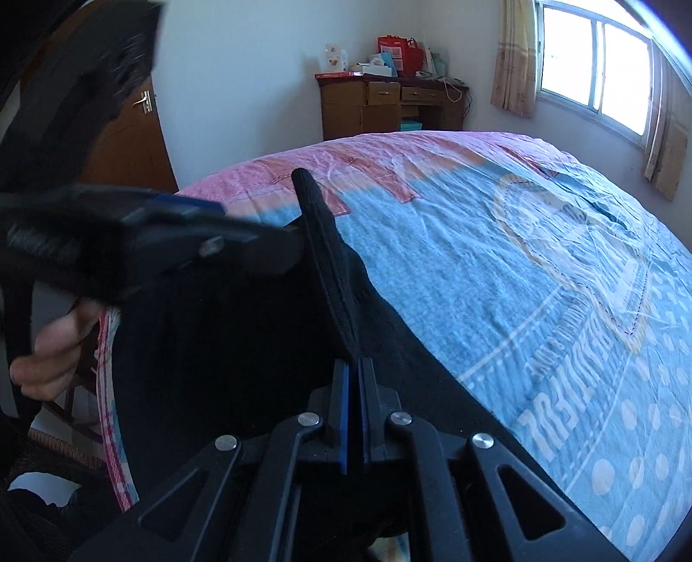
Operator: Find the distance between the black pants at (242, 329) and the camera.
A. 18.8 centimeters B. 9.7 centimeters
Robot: A. 18.8 centimeters
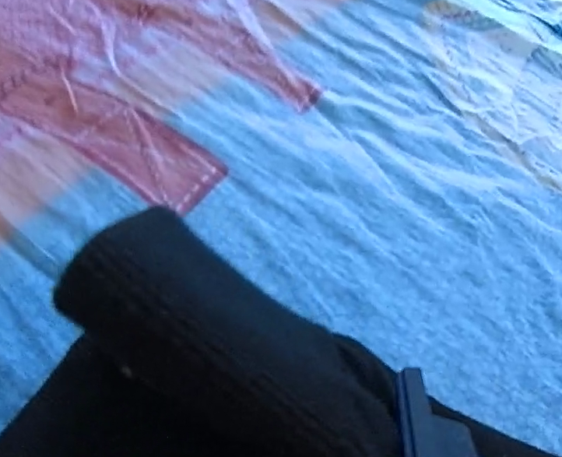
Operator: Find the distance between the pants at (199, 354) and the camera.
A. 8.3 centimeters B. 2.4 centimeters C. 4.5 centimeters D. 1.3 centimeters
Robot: A. 8.3 centimeters
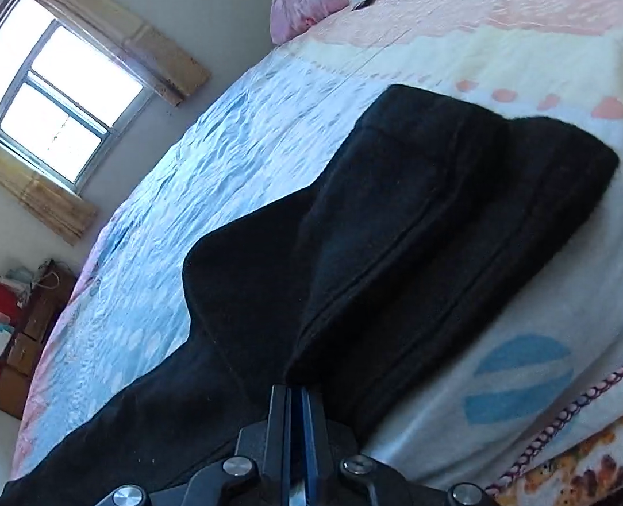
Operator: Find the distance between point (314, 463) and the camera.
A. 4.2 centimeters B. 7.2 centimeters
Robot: B. 7.2 centimeters
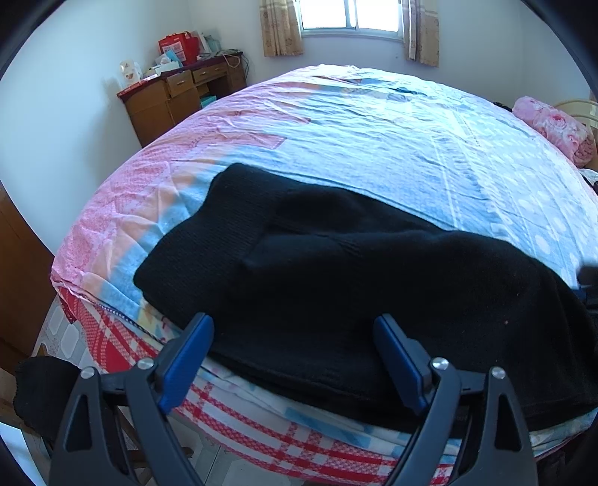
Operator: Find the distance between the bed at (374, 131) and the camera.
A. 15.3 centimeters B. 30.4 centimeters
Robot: B. 30.4 centimeters
